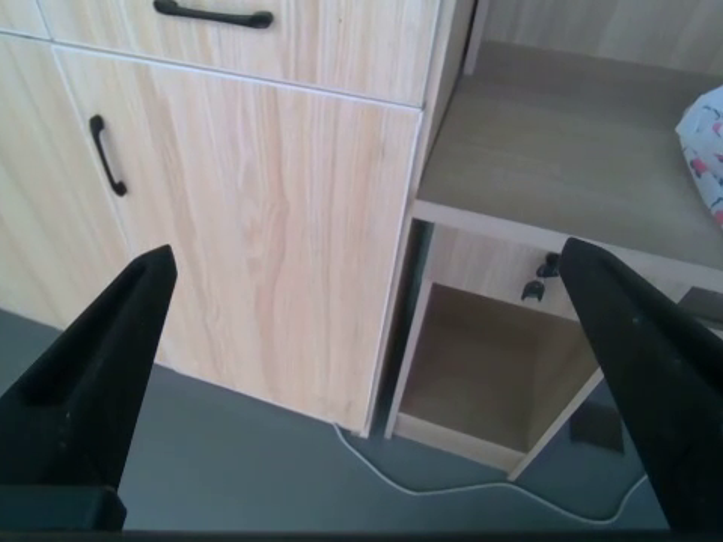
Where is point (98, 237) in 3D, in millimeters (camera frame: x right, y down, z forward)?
(-443, -56, 796)

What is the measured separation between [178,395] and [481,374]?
0.684 m

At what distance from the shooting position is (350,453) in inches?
41.73

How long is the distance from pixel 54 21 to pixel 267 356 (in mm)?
602

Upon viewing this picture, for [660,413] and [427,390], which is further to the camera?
[427,390]

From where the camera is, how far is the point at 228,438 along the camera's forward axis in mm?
1056

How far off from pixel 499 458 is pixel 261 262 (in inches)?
25.69

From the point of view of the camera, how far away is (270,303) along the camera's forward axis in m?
0.785

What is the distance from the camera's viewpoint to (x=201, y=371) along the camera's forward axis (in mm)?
1033

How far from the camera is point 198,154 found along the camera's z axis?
60.6cm

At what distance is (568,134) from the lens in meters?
0.682

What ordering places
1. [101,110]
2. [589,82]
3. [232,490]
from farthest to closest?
[232,490], [589,82], [101,110]

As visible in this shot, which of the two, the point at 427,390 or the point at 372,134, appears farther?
the point at 427,390

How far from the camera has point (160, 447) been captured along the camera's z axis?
1.032 meters

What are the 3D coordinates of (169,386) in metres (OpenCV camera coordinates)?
(-0.454, 0.274, 1.124)

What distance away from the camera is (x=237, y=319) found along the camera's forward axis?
845 mm

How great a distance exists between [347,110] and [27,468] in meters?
0.488

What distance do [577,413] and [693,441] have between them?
3.935ft

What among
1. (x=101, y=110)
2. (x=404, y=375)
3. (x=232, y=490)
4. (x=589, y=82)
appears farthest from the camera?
(x=232, y=490)

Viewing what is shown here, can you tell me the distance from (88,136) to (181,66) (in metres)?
0.206

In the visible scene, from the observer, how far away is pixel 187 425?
42.07 inches

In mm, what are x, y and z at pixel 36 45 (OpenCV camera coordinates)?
(-385, -268, 557)

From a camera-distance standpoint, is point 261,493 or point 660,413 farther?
point 261,493
